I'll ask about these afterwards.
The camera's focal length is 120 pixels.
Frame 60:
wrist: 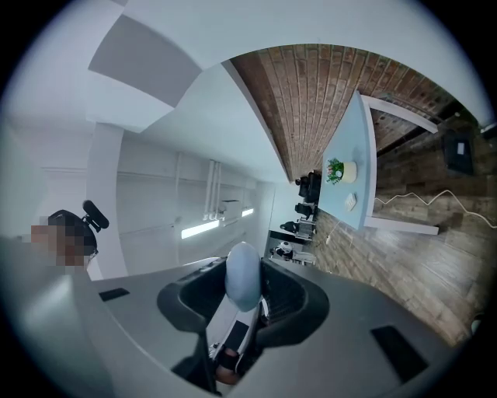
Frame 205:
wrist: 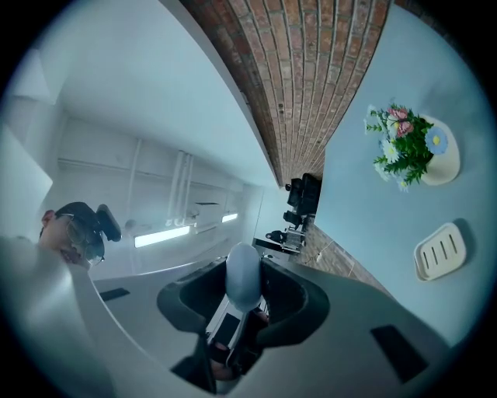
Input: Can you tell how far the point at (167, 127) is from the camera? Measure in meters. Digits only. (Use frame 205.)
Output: 0.90
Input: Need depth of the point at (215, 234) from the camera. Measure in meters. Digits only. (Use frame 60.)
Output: 3.82
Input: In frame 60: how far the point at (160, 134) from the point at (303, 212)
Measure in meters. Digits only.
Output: 5.22
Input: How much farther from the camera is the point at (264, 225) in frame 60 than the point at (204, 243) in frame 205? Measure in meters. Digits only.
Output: 2.02
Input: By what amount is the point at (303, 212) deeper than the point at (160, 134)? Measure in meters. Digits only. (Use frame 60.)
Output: 3.73
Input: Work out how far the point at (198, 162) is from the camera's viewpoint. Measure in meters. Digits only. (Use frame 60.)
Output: 2.29
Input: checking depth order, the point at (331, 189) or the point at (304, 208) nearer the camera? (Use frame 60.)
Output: point at (331, 189)
